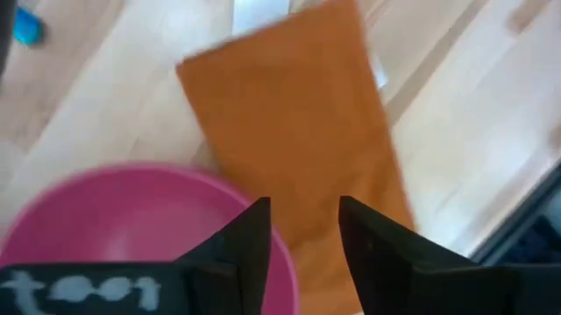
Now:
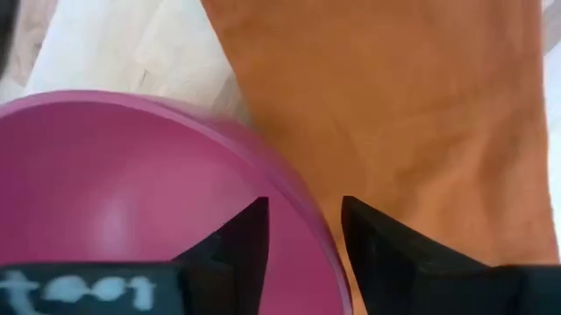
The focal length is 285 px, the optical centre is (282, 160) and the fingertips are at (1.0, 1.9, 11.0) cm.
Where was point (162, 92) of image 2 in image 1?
[150, 154]
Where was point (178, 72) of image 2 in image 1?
[162, 140]
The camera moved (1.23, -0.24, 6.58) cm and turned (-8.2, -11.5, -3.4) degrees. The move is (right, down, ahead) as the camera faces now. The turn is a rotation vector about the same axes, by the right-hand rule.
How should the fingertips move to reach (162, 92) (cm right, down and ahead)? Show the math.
In image 1: (150, 154)
Lens distortion: small
Without the rotation = (150, 154) rotated by (8.2, 11.5, 3.4) degrees = (215, 109)
Disparity in x = 215 - 162 = 53 px
Pixels from centre = 215 - 282 = -67 px
Depth = (focal length × move right - pixels from centre × move ahead) / disparity = (285 × 1.23 - (-67) × 6.58) / 53 = (350.55 - (-440.86)) / 53 = 791.41 / 53 = 14.9 cm
Right of the camera = (x - centre x) × depth / focal length = (162 - 282) × 14.9 / 285 = -6.3 cm
Down from the camera = (y - centre y) × depth / focal length = (92 - 160) × 14.9 / 285 = -3.6 cm
From the fingertips = (right, down, depth) - fingertips = (-6.3, -3.6, 14.9) - (1.0, 1.9, 11.0) = (-7.3, -5.5, 3.9) cm
Would the fingertips close on that exact spot? no
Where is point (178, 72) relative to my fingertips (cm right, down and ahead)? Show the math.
In image 1: (162, 140)
Lens distortion: small
Without the rotation = (162, 140) rotated by (8.2, 11.5, 3.4) degrees = (226, 95)
Disparity in x = 226 - 178 = 48 px
Pixels from centre = 226 - 282 = -56 px
Depth = (focal length × move right - pixels from centre × move ahead) / disparity = (285 × 1.23 - (-56) × 6.58) / 48 = (350.55 - (-368.48)) / 48 = 719.03 / 48 = 15.0 cm
Right of the camera = (x - centre x) × depth / focal length = (178 - 282) × 15.0 / 285 = -5.5 cm
Down from the camera = (y - centre y) × depth / focal length = (72 - 160) × 15.0 / 285 = -4.6 cm
From the fingertips = (right, down, depth) - fingertips = (-5.5, -4.6, 15.0) - (1.0, 1.9, 11.0) = (-6.5, -6.5, 4.0) cm
Would the fingertips close on that exact spot? no
